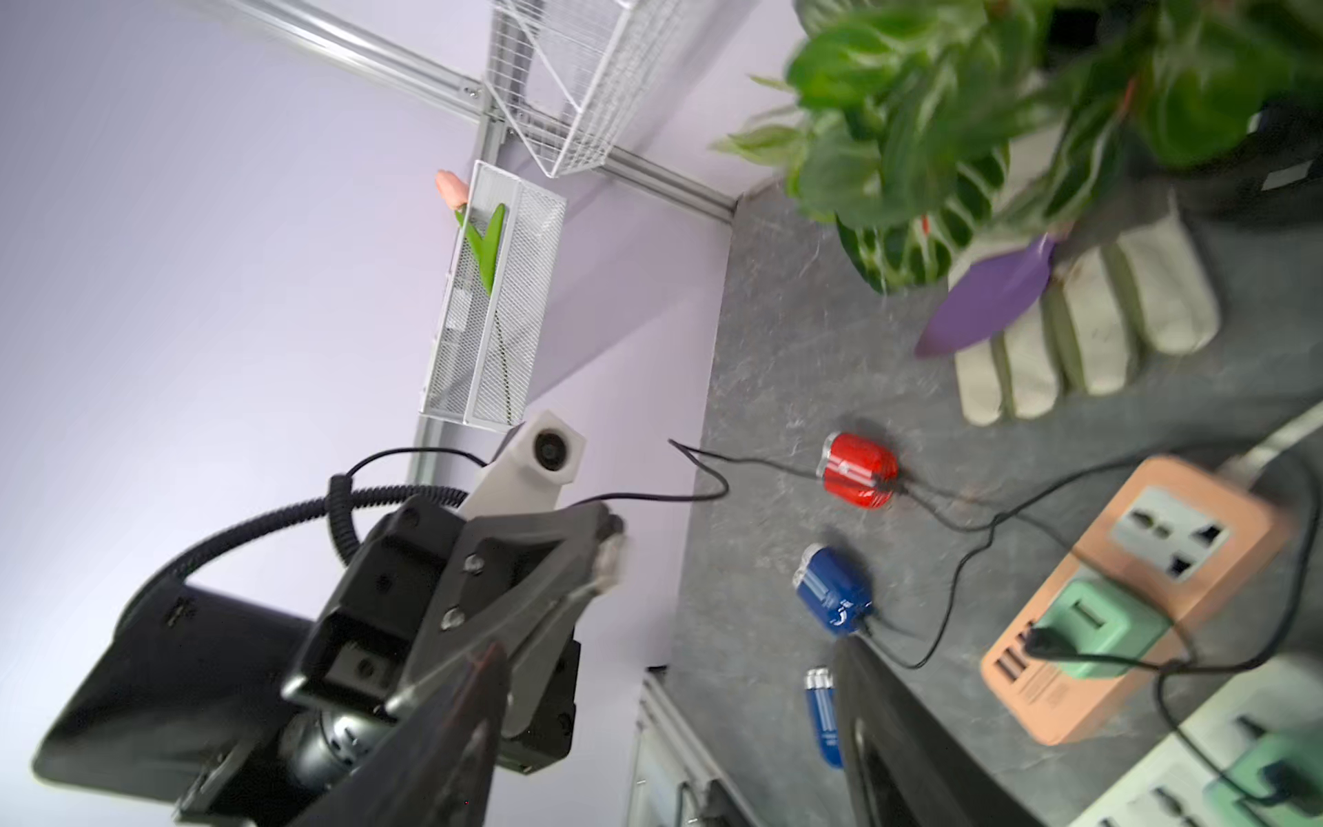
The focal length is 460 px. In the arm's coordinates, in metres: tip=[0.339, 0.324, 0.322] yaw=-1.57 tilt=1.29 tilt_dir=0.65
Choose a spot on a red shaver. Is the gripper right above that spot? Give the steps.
Red shaver: at (859, 468)
Going straight down, the gripper lands at: (1267, 642)
Gap right in the picture ≈ -0.188 m
Gap up in the picture ≈ 0.121 m
Picture right, in the arm's axes = (cos(yaw), sin(yaw)) = (cos(-1.57), sin(-1.57)) = (0.001, -1.000)
Picture up, in the arm's axes = (-sin(yaw), cos(yaw)) = (1.000, 0.001)
Move = gap right × picture right + gap up × picture up = -0.188 × (0.001, -1.000) + 0.121 × (1.000, 0.001) = (0.121, 0.188) m
New position = tip + move = (0.339, 0.324) + (0.121, 0.188) = (0.460, 0.512) m
Distance to move = √(0.121² + 0.188²) = 0.224 m
Lined up (within 0.02 m)? 0.224 ≥ 0.02, so no
